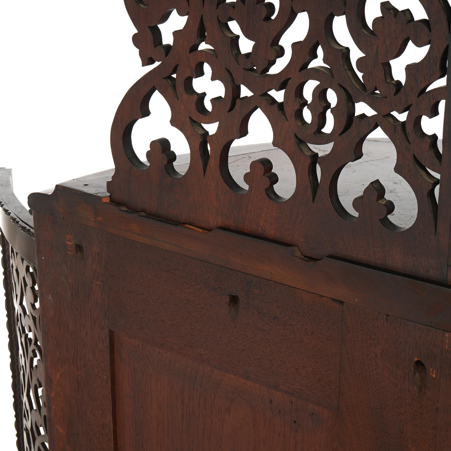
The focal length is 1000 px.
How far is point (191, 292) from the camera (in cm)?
126.1
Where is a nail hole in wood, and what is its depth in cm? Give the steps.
Location: (419, 376)
Endpoints: (418, 360), (420, 392)
Apparent span = √((420 − 418)² + (392 − 360)²) = 32 px
Physical span ≈ 3.5 cm
Distance = focal length × physical span ÷ apparent span = 1000 × 3.5 ÷ 32 = 109.4 cm
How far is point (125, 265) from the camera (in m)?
1.328
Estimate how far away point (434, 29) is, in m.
0.994
